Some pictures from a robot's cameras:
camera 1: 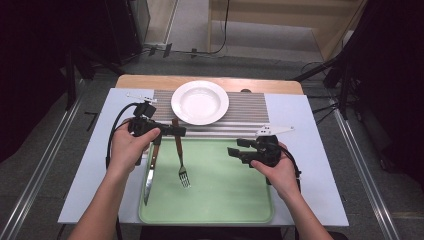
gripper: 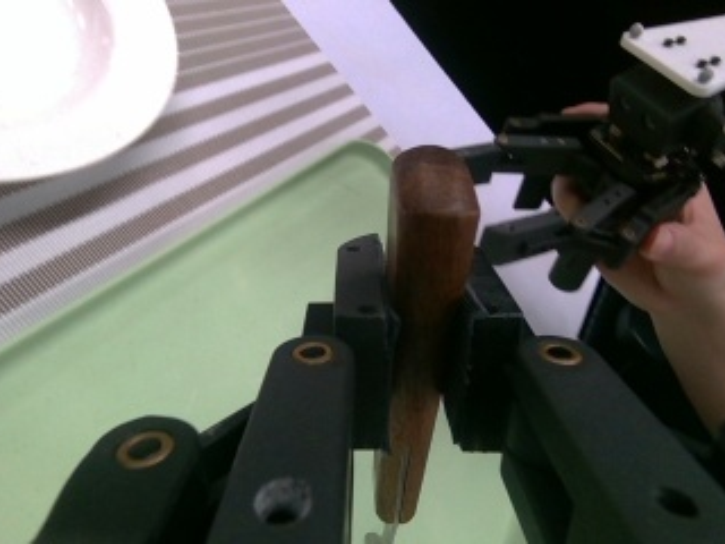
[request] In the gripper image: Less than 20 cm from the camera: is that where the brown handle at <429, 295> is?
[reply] Yes
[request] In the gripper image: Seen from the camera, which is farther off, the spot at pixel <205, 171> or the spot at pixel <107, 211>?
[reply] The spot at pixel <205, 171>
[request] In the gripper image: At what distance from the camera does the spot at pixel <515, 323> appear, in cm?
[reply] 7.8 cm
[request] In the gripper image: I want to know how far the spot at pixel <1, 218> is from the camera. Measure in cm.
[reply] 20.8 cm
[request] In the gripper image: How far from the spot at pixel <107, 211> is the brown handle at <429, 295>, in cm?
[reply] 20.9 cm
